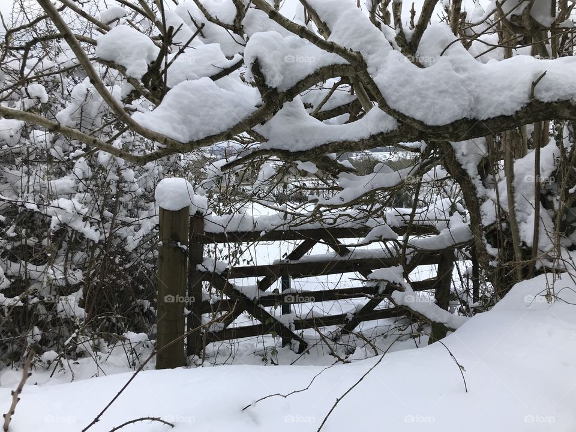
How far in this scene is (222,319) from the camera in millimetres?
2039

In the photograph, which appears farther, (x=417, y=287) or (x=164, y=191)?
(x=417, y=287)

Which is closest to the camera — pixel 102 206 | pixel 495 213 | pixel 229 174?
pixel 495 213

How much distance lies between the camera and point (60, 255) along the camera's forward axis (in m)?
3.92

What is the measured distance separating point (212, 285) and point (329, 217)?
1.26 metres

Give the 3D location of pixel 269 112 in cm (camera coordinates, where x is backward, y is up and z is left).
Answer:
(-178, 48, 9)

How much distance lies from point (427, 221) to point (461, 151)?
1.34 m

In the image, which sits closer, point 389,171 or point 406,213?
point 389,171

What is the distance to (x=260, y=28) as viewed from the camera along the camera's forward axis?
2.25m

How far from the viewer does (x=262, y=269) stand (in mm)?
3553

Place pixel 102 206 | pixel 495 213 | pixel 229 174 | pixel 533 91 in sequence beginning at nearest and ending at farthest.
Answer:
1. pixel 533 91
2. pixel 495 213
3. pixel 229 174
4. pixel 102 206

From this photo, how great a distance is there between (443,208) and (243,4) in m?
3.08

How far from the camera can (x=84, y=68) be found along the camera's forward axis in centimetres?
108

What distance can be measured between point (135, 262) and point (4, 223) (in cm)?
125

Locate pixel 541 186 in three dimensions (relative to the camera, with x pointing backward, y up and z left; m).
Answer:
(-2.55, 0.19, -1.70)

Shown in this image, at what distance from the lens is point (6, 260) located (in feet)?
11.6

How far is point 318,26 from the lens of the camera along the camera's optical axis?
2.60 metres

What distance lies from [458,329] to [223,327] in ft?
6.66

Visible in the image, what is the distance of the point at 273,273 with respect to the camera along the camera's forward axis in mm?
3562

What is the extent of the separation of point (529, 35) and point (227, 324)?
126 inches

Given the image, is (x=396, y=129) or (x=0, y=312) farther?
(x=0, y=312)

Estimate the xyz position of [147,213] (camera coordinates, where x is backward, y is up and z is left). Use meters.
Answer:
(-4.43, 0.02, 1.63)

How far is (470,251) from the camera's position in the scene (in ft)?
12.5
